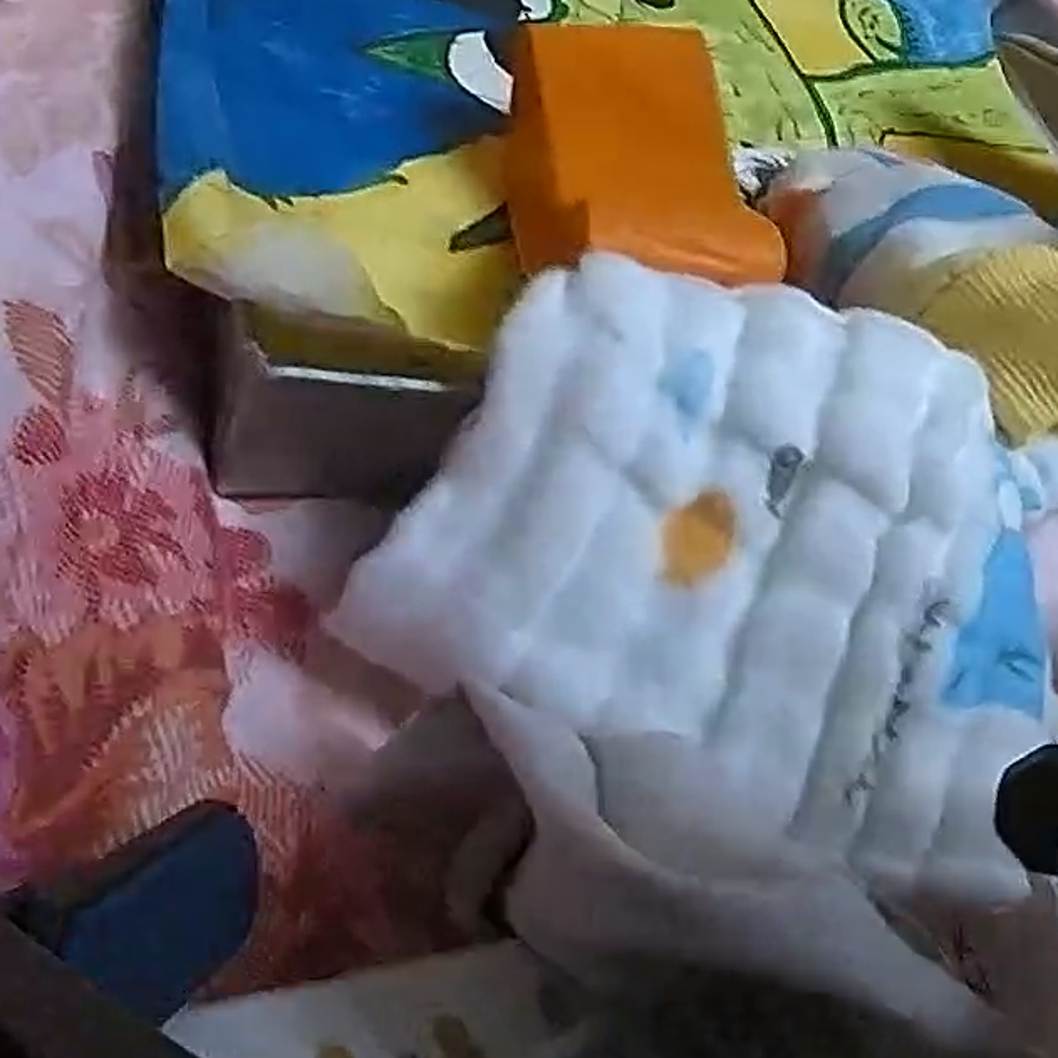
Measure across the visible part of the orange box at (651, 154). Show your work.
Actual span ≈ 4.9 cm
Edge pixels: (507, 154), (730, 154)
Span in pixels = 730 - 507 = 223 px
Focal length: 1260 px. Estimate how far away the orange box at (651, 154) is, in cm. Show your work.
Depth = focal length * actual span / span in pixels = 1260 * 4.9 / 223 = 27.7 cm
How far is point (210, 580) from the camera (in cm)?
18.6
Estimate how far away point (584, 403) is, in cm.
19.0
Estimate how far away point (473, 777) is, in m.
0.190
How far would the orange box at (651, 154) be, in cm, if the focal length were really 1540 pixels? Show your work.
Depth = focal length * actual span / span in pixels = 1540 * 4.9 / 223 = 33.8 cm
